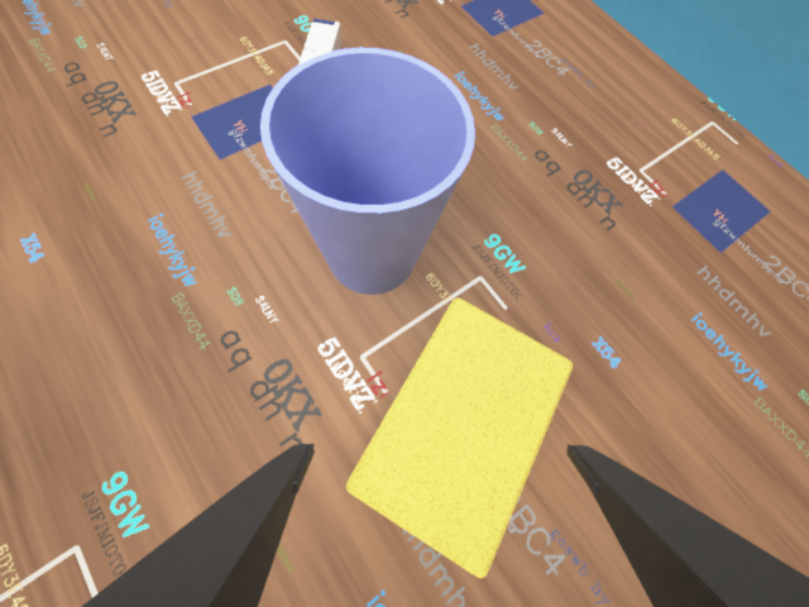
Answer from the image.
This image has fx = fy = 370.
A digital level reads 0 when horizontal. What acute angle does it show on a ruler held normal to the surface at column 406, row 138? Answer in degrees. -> 7°.
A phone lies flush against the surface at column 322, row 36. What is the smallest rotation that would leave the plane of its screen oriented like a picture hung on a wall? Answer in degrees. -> 90°.
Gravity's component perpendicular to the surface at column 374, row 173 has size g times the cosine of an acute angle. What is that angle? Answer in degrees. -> 83°.
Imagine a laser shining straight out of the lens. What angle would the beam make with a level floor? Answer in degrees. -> 69°.
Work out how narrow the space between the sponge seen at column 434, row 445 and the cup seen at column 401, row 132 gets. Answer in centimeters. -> 2.9 cm.
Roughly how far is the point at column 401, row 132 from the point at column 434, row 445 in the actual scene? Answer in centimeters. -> 14.4 cm.
